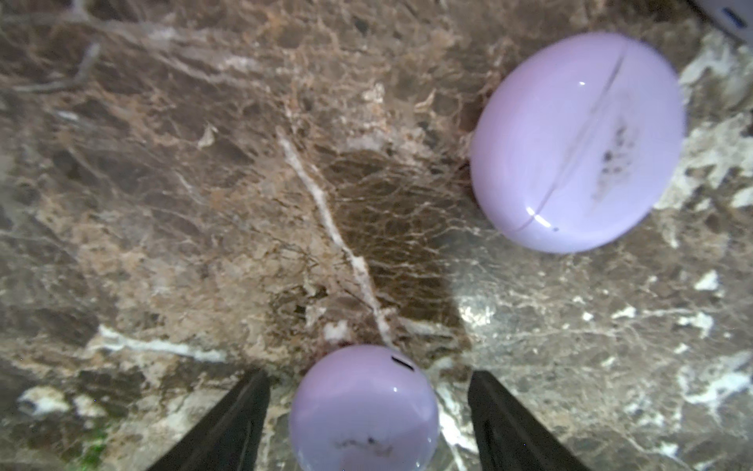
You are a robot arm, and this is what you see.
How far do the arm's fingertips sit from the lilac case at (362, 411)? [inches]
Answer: 0.7 inches.
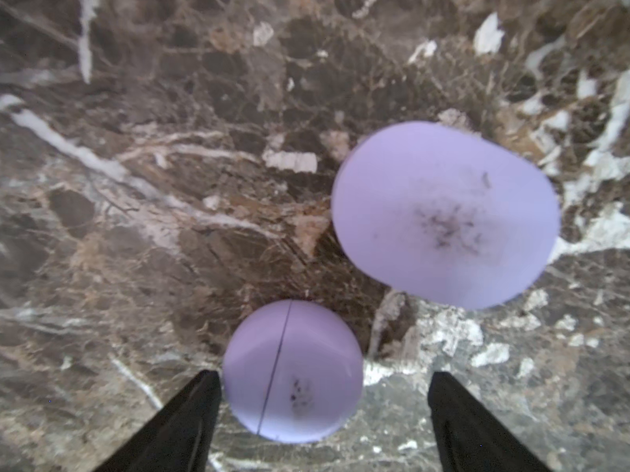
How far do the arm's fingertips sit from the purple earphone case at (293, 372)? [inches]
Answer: 0.7 inches.
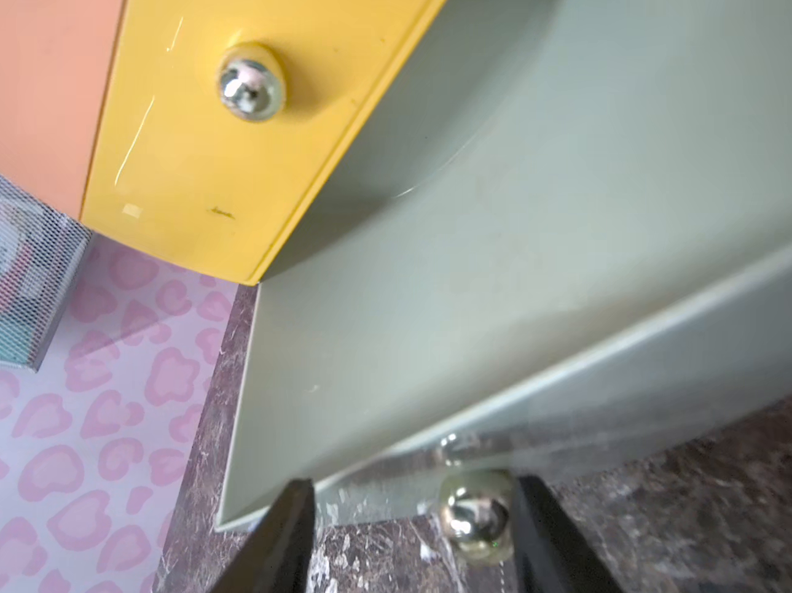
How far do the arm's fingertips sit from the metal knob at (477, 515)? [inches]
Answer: 0.8 inches.
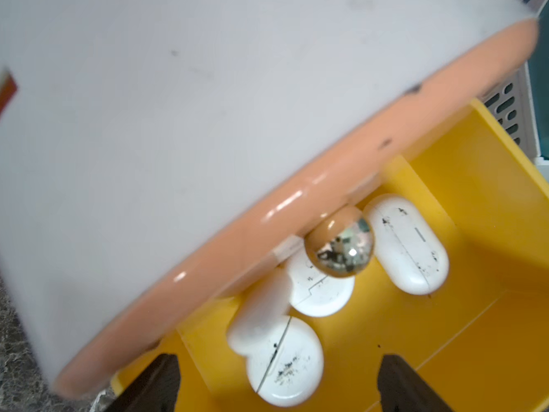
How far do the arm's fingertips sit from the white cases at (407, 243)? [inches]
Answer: 4.7 inches.
